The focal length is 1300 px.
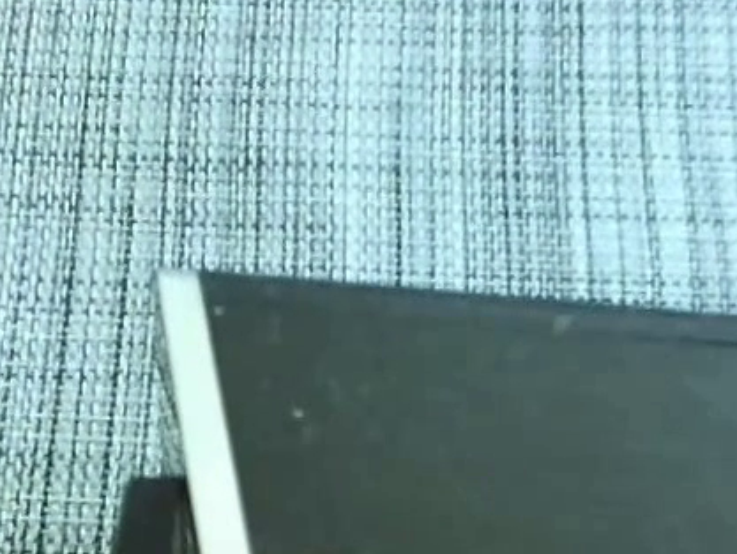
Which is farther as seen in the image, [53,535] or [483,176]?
[483,176]

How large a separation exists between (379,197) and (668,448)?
128 millimetres

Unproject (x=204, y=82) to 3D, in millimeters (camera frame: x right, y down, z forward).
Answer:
(-36, -41, 279)

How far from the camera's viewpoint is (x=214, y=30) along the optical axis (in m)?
0.283

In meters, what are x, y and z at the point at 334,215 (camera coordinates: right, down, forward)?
(-0.007, -0.013, 0.270)

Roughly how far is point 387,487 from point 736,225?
156 millimetres

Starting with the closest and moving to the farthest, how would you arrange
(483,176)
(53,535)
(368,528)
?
(368,528)
(53,535)
(483,176)

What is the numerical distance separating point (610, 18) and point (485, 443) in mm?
165

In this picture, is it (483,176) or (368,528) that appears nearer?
(368,528)

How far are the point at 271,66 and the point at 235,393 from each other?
145 mm

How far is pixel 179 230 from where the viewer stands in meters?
0.265

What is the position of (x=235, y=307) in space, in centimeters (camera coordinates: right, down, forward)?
(-1.6, 0.4, 15.7)

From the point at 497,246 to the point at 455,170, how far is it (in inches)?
0.75

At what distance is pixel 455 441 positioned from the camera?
15.0 centimetres

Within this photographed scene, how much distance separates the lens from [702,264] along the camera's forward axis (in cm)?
27.4

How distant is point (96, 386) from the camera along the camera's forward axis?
0.824 ft

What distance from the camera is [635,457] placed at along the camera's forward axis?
0.503ft

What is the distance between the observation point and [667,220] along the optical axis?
27.7 cm

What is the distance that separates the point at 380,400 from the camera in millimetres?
152

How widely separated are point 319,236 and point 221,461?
12.8 cm

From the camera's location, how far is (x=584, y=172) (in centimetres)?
27.9

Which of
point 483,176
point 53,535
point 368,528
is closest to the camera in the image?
point 368,528
